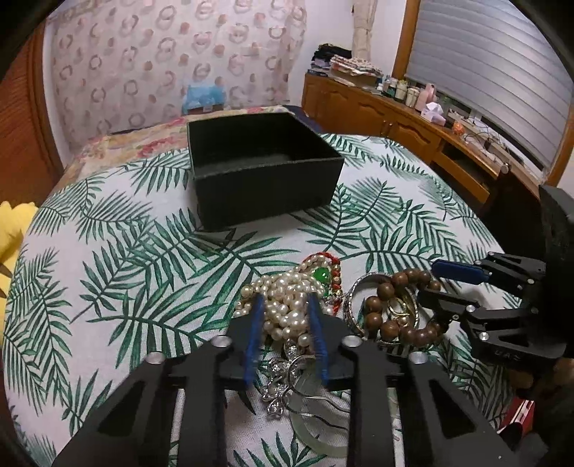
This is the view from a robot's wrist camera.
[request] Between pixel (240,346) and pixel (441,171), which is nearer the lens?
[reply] The nearer one is pixel (240,346).
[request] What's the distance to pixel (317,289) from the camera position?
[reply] Its depth is about 14.3 cm.
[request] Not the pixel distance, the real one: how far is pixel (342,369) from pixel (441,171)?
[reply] 138.2 cm
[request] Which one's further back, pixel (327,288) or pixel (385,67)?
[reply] Probably pixel (385,67).
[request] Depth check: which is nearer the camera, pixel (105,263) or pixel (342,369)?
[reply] Should be pixel (342,369).
